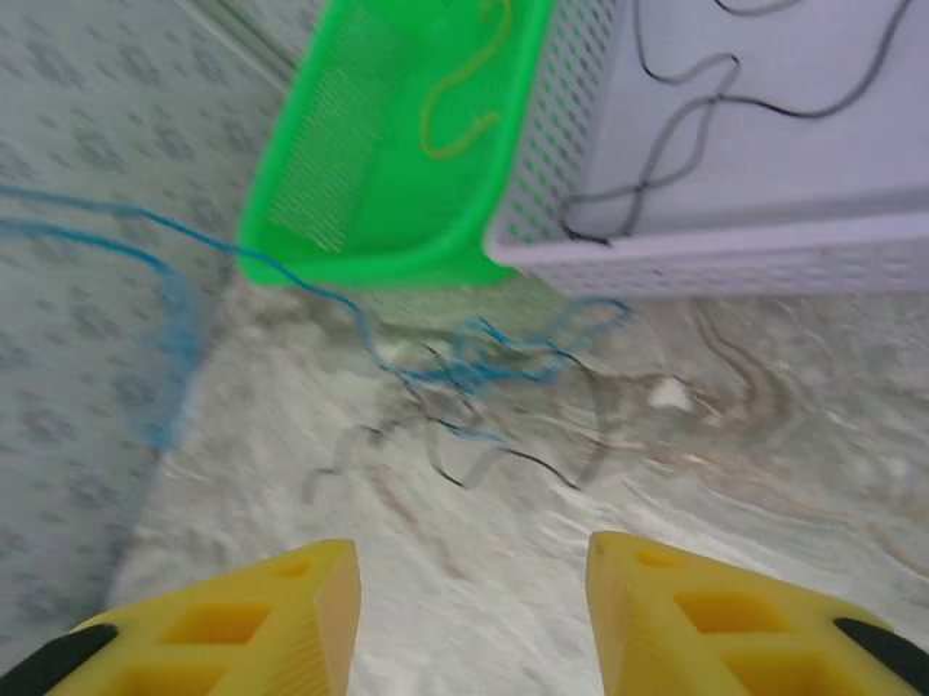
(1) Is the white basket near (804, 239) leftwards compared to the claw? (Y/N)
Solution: N
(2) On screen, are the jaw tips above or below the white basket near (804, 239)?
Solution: below
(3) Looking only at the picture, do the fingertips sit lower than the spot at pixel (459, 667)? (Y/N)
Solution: N
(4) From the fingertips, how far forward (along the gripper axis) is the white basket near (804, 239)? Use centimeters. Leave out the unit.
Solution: 14.4
